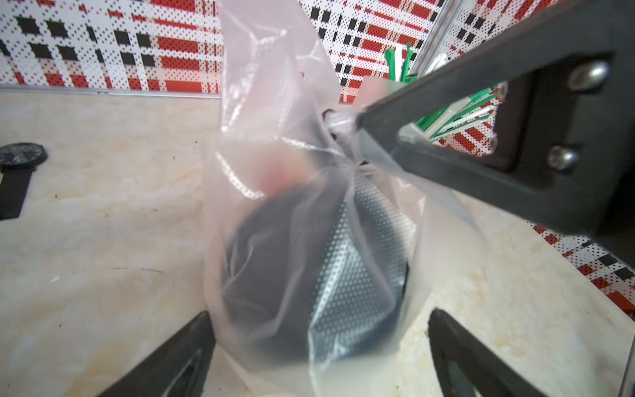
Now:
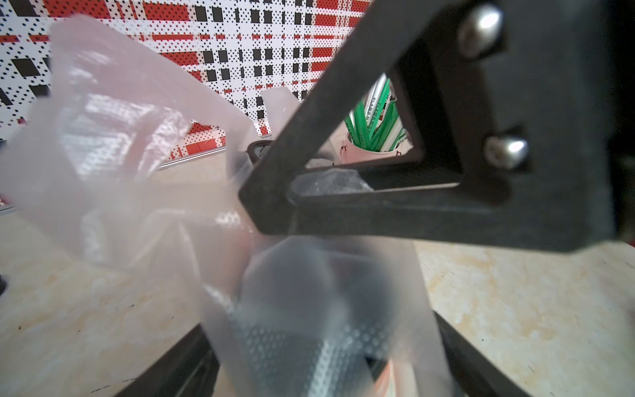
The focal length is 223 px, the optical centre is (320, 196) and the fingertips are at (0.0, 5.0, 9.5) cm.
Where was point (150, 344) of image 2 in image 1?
[167, 247]
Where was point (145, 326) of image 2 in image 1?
[164, 230]
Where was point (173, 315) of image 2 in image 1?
[190, 230]
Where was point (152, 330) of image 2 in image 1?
[170, 235]
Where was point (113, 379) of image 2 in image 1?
[132, 264]
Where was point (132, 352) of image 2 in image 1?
[151, 248]
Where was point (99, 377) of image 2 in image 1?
[120, 258]
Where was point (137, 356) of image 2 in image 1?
[154, 252]
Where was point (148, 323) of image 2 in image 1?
[167, 229]
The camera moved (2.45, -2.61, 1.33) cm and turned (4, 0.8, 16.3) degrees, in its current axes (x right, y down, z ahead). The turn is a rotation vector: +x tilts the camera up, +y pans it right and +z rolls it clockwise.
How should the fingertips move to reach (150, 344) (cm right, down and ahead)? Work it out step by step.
In image 1: (167, 247)
Lens distortion: small, but non-square pixels can throw off triangulation
Estimated depth ~ 23.4 cm
Right of the camera ~ -17.9 cm
Down from the camera ~ 14.6 cm
From the fingertips = (right, down, depth) - fingertips = (-17.9, 14.6, 23.4) - (0.0, 5.0, 9.5) = (-17.9, 9.6, 13.9) cm
If I closed now, would that point be between the fingertips? no
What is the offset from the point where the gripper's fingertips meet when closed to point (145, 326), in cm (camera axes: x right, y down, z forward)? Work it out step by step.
In image 1: (164, 230)
Lens distortion: small, but non-square pixels can throw off triangulation
Estimated depth ~ 24.6 cm
Right of the camera ~ -19.5 cm
Down from the camera ~ 13.5 cm
From the fingertips = (right, down, depth) - fingertips = (-19.5, 13.5, 24.6) - (0.0, 5.0, 9.5) = (-19.5, 8.5, 15.1) cm
If I closed now, would that point be between the fingertips? no
